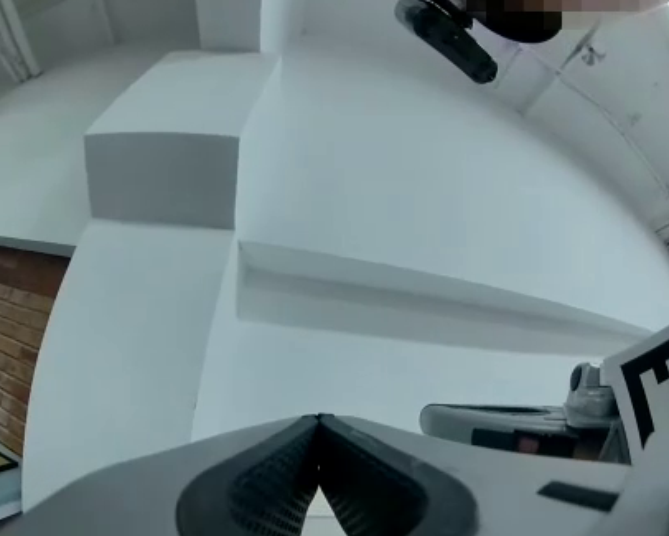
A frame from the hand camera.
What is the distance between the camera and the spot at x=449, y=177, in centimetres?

84.0 centimetres

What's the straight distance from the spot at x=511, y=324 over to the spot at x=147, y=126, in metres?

1.235 metres

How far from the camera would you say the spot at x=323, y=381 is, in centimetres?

59.3 centimetres

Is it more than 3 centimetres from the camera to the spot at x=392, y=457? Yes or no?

yes

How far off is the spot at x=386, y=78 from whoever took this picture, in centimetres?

114.8 centimetres

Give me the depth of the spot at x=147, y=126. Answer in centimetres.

42.5 centimetres

